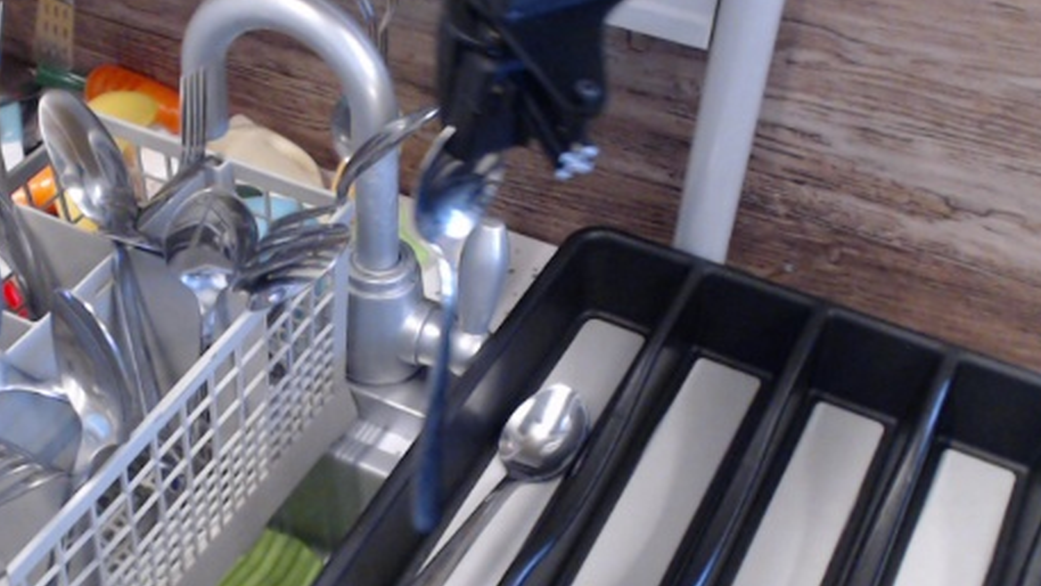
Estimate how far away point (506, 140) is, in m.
0.444
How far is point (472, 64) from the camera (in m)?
0.409
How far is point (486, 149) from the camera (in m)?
0.444
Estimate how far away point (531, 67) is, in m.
0.385
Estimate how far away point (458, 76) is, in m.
0.435
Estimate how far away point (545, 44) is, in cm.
38.6
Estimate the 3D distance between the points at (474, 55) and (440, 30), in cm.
2.4
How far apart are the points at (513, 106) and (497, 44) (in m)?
0.019
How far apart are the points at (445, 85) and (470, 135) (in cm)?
2.0
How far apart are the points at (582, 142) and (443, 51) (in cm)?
6.2
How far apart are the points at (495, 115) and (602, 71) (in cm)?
4.2
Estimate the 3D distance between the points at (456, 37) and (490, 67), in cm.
2.4
